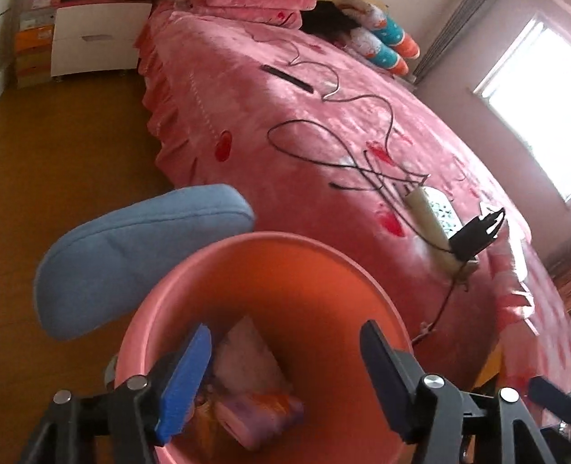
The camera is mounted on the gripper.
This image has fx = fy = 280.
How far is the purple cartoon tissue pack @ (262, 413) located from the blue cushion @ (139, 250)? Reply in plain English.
The Euclidean distance from the purple cartoon tissue pack @ (262, 413) to the blue cushion @ (139, 250) measures 18.7 centimeters.
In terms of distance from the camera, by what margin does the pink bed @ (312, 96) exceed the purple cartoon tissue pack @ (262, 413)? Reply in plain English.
The pink bed @ (312, 96) is farther from the camera than the purple cartoon tissue pack @ (262, 413) by 37.1 centimeters.
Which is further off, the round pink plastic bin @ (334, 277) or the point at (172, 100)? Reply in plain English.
Between the point at (172, 100) and the round pink plastic bin @ (334, 277), the one that lies farther from the camera is the point at (172, 100).
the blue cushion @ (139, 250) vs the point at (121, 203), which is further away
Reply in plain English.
In terms of distance to the camera, between the blue cushion @ (139, 250) and the point at (121, 203) the larger belongs to the point at (121, 203).
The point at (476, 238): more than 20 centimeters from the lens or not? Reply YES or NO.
YES
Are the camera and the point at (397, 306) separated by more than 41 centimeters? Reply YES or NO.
NO
